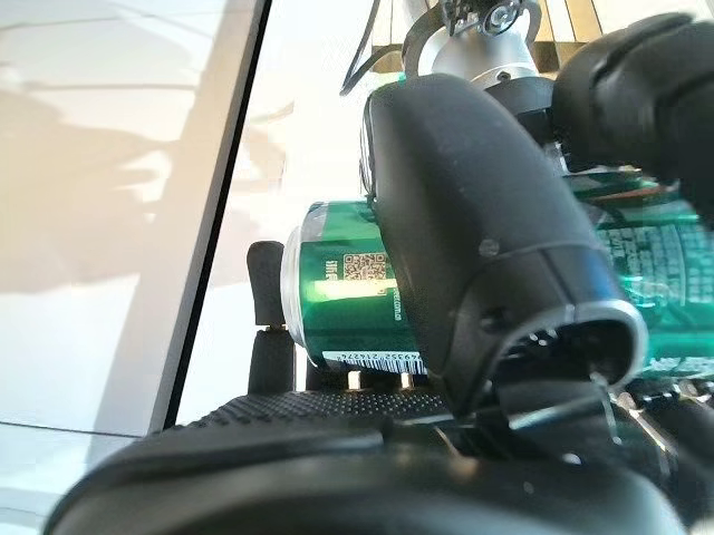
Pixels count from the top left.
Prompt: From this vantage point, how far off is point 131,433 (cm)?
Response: Its depth is about 23.2 centimeters.

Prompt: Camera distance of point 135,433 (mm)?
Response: Roughly 232 millimeters from the viewpoint.

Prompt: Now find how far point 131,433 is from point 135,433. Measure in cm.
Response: approx 0.3 centimeters

